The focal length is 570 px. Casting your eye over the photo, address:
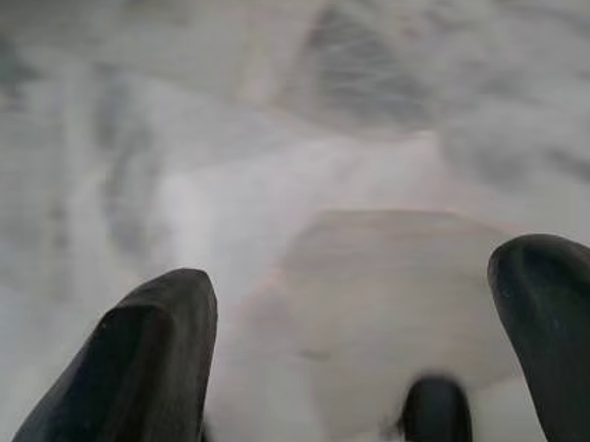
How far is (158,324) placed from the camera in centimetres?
7.0

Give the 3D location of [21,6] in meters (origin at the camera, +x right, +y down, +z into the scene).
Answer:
(-0.400, -0.314, 0.838)

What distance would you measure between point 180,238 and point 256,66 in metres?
0.249

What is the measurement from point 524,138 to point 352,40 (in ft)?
0.802

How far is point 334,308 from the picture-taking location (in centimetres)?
64.4

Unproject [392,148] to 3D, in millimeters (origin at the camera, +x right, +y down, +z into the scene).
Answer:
(110, -82, 657)

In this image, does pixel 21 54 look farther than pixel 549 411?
Yes

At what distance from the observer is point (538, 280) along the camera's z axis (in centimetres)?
8.5

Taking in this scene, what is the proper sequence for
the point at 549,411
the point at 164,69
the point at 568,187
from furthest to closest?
the point at 164,69 → the point at 568,187 → the point at 549,411

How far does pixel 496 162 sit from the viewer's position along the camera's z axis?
628 mm

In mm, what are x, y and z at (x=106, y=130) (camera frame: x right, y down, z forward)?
(-261, -125, 789)

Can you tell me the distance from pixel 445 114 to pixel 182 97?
13.74 inches

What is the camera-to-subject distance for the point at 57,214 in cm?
78.2

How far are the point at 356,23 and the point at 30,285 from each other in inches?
22.04

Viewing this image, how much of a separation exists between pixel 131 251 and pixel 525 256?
68.8 centimetres

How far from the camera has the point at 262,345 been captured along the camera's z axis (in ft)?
2.156

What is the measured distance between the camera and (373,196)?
0.652m

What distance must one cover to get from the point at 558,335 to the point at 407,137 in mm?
593

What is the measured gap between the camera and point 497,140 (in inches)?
24.89

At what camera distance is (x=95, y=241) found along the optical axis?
75.5 cm

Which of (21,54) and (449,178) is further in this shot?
(21,54)

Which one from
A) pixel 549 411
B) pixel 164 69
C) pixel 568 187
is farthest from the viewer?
pixel 164 69

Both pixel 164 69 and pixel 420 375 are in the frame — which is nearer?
pixel 420 375
